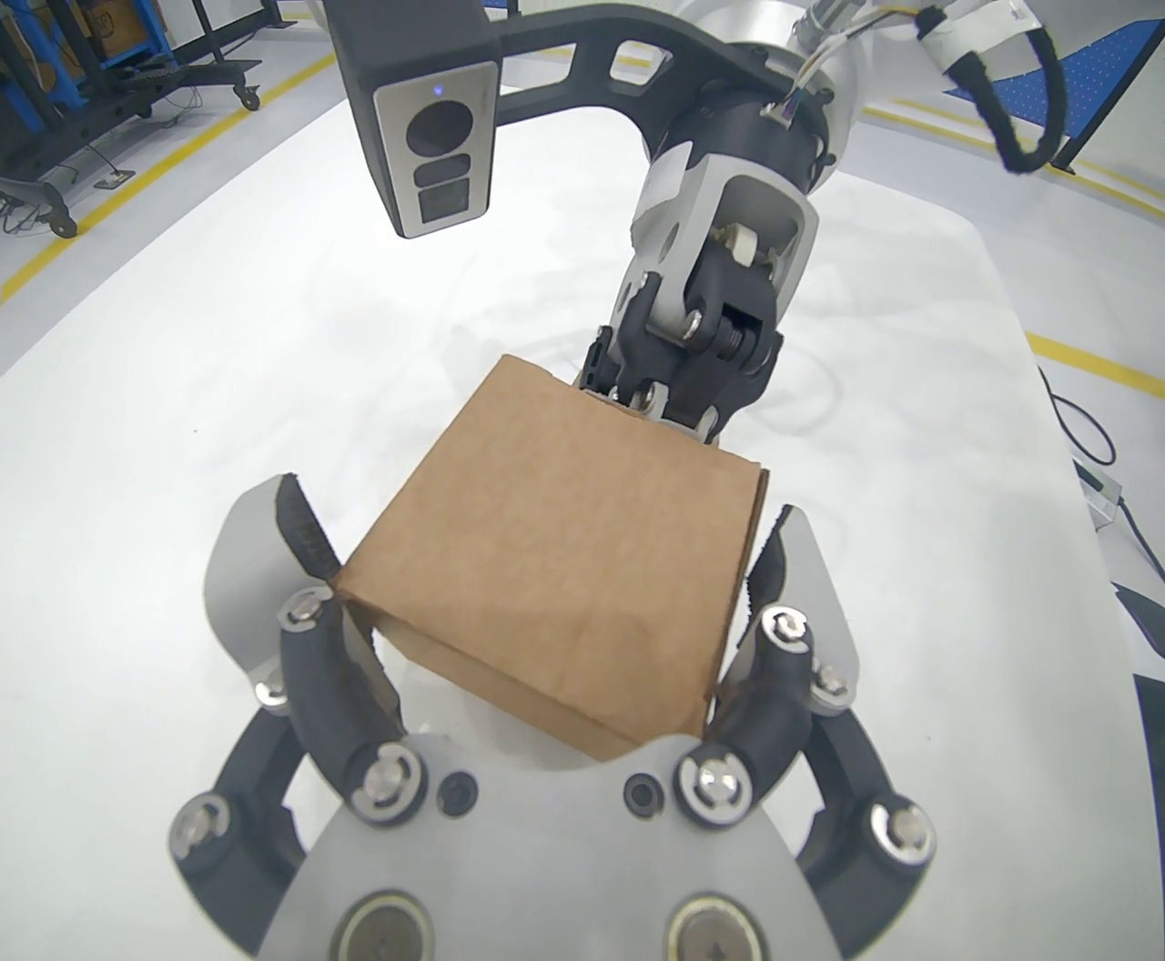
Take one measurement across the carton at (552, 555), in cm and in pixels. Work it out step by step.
Real span ≈ 8.2 cm
Edge pixels: (402, 488), (728, 634)
Span in pixels = √((728 − 402)² + (634 − 488)²) = 357 px
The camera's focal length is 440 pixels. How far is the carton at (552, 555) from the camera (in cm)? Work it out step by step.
Depth = focal length × real span / span in pixels = 440 × 8.2 / 357 = 10.1 cm
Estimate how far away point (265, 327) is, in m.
0.23
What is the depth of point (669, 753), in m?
0.06
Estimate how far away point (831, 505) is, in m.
0.21
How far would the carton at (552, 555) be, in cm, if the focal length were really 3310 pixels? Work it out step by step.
Depth = focal length × real span / span in pixels = 3310 × 8.2 / 357 = 76.0 cm
